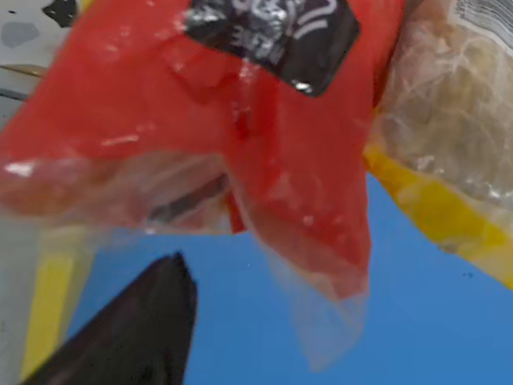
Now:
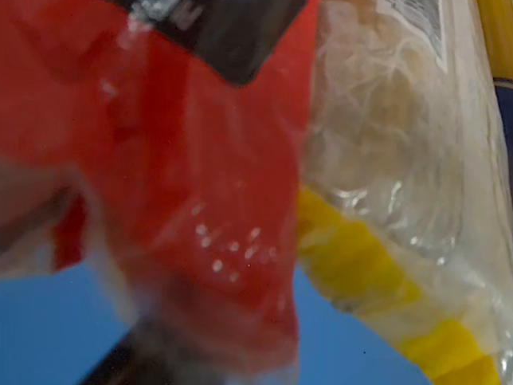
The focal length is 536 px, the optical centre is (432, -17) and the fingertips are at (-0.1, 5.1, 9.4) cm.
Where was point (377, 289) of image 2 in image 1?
[466, 233]
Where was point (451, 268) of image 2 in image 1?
out of view
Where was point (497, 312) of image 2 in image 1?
out of view
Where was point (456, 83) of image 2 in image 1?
out of view
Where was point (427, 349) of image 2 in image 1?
out of view
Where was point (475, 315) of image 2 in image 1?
out of view
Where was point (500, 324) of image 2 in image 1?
out of view
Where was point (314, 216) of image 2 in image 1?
[399, 177]
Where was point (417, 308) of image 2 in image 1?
[507, 250]
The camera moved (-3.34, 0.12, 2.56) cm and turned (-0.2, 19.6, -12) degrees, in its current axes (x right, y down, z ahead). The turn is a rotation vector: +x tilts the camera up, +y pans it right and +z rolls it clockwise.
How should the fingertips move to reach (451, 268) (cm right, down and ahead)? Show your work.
In image 1: out of view, so can't triangulate
Depth by eye: about 10.0 cm
Right of the camera: about 0.4 cm
Down from the camera: about 5.0 cm
Offset = (right, down, depth) - fingertips = (0.4, 5.0, 10.0) - (-0.1, 5.1, 9.4) = (0.5, -0.1, 0.6) cm
If I closed now, would that point be between the fingertips? maybe
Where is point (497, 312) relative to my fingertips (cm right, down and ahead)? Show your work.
In image 1: out of view, so can't triangulate
Depth by eye: about 10.9 cm
Right of the camera: about 1.3 cm
Down from the camera: about 6.2 cm
Offset = (right, down, depth) - fingertips = (1.3, 6.2, 10.9) - (-0.1, 5.1, 9.4) = (1.4, 1.1, 1.5) cm
If I closed now, would that point be between the fingertips? maybe
